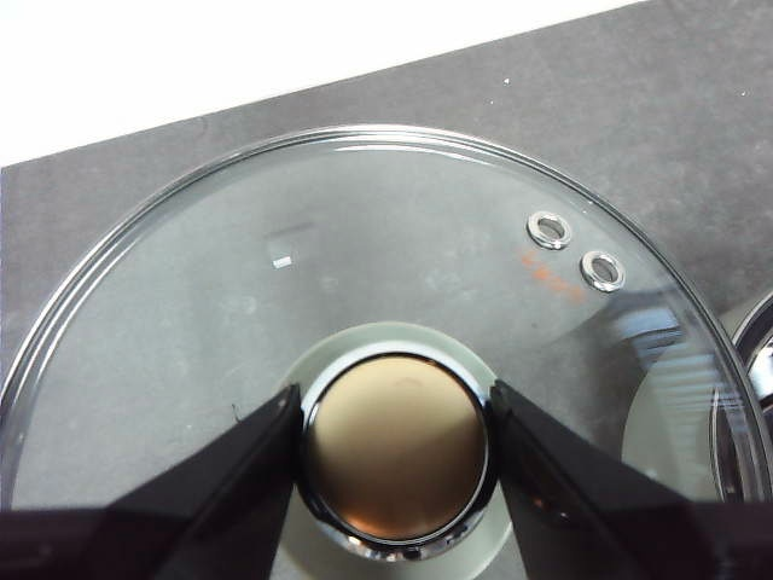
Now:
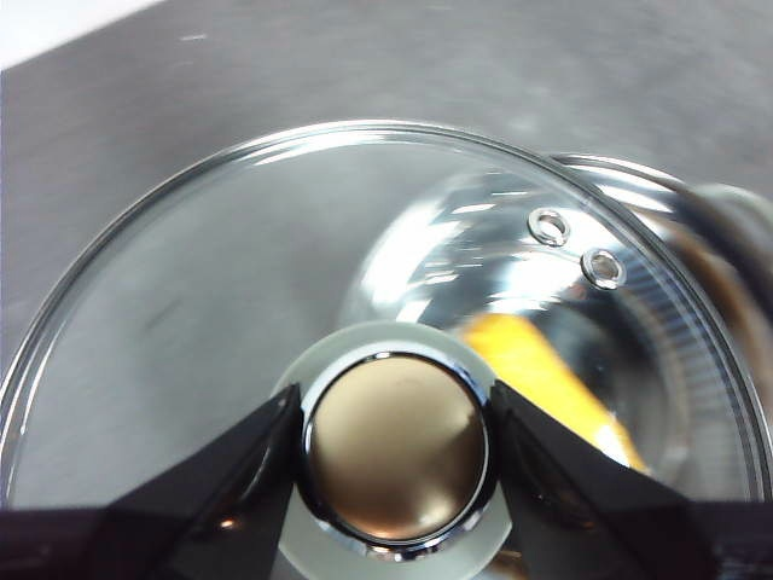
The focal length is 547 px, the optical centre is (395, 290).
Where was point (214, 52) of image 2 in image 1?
[522, 98]
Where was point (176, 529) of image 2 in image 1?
on the gripper
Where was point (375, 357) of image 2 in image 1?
moved
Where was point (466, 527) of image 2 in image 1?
moved
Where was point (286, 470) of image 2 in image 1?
on the gripper
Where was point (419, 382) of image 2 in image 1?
moved
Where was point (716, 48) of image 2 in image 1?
out of view
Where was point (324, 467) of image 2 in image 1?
moved
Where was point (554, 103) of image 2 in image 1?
out of view
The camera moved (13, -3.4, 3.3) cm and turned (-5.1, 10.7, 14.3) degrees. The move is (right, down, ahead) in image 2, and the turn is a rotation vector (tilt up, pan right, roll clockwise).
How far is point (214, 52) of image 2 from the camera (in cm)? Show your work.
Match in image 1: (522, 98)
Lens distortion: small
With the camera's turn undone = (522, 98) rotated by (5.1, -10.7, -14.3) degrees = (363, 32)
Parallax in x = 363 − 214 = 149 px
Pixels from centre = 363 − 395 = -32 px
Depth = (focal length × move right − pixels from centre × move ahead) ÷ parallax = (547 × 13 − (-32) × 3.3) ÷ 149 = (7111 − (-105.6)) ÷ 149 = 7216.6 ÷ 149 = 48.4 cm
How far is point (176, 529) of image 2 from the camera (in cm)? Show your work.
Match in image 1: it moves with the camera, so can't triangulate
Depth by eye ≈ 6.9 cm
